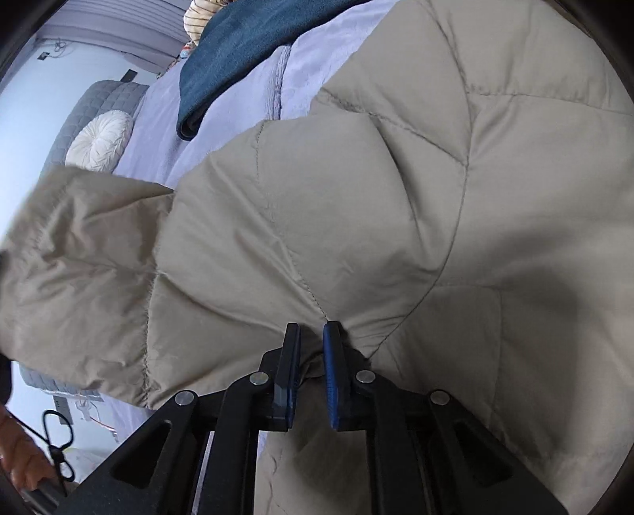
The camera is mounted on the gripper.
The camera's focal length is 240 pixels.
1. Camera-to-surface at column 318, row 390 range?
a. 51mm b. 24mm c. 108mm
c
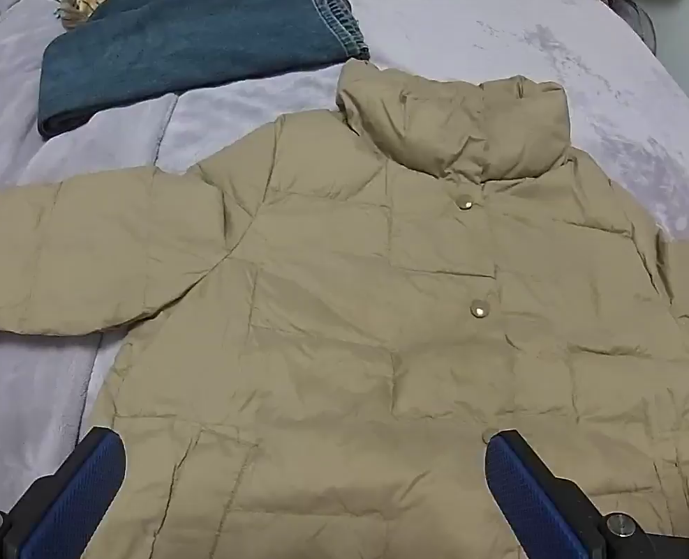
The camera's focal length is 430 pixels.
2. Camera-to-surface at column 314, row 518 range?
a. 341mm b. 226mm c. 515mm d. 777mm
b
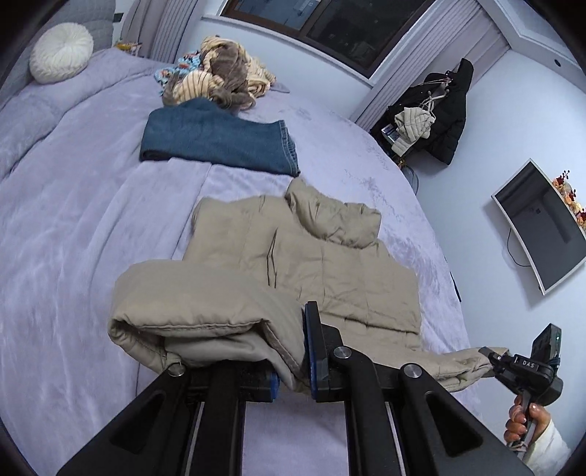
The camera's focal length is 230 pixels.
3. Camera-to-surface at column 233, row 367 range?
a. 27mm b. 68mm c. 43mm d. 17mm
b
